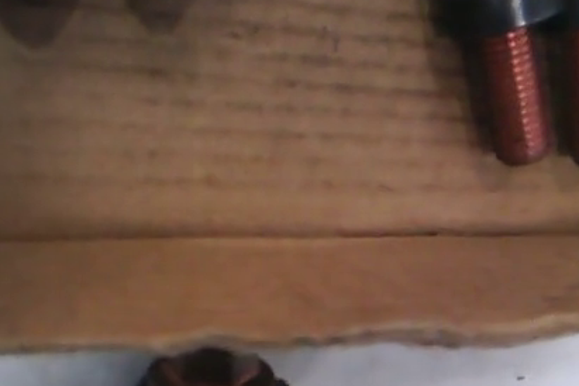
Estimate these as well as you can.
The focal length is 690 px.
Question: What does the copper bolt seen at 520,120 measure lengthwise (inches)?
Answer: 0.9

Question: Distance from the cardboard box seen at 244,158 to the copper bolt seen at 520,120 (inches)?
Answer: 1.9

